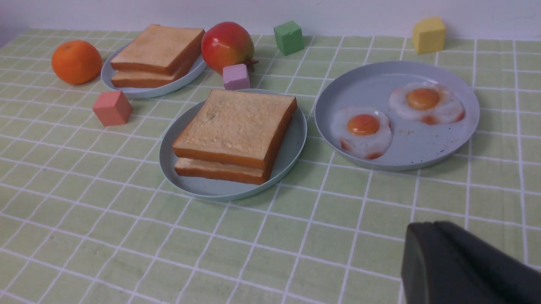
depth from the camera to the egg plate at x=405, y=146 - 44 centimeters
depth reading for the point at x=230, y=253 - 38 centimeters
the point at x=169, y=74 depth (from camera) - 59 centimeters
